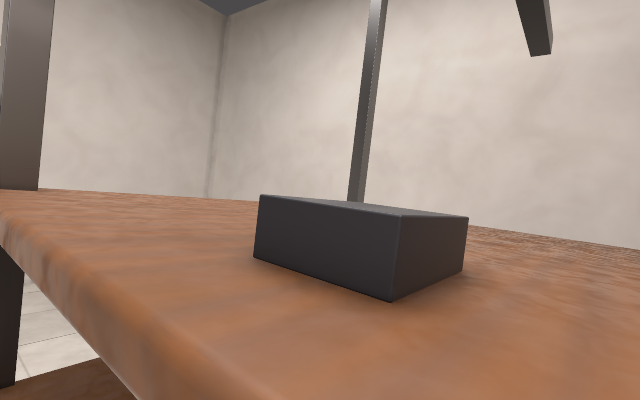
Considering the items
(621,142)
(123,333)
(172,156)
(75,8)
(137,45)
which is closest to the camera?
(123,333)

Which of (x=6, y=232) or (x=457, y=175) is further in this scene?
(x=457, y=175)

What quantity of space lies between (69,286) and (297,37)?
114.20 inches

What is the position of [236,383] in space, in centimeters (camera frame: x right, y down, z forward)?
(-2.7, 6.0, 10.6)

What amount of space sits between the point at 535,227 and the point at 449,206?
433 mm

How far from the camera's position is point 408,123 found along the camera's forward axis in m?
2.085

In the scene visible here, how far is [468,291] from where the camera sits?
9.85 inches

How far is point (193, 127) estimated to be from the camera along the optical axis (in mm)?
3227

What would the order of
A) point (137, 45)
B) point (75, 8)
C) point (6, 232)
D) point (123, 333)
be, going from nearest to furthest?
point (123, 333) < point (6, 232) < point (75, 8) < point (137, 45)

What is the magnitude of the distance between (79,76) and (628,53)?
3371 millimetres

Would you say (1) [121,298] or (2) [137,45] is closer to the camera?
(1) [121,298]

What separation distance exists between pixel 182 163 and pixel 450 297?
330.8cm

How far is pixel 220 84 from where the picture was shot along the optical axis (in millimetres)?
3382

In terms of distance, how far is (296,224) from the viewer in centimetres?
24.8

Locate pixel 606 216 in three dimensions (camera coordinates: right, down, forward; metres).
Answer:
(1.299, 0.075, 1.477)

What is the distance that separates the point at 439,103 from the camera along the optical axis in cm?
196.9

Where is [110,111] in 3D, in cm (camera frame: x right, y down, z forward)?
(-170.7, -72.1, 265.3)

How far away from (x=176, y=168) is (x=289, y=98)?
1.312 metres

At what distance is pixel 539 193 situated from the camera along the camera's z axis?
163.7cm

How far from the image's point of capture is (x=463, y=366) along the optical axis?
0.431ft

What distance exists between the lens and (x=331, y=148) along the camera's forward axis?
8.053 feet

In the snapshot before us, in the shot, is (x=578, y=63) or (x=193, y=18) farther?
(x=193, y=18)

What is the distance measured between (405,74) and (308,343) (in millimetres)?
2235
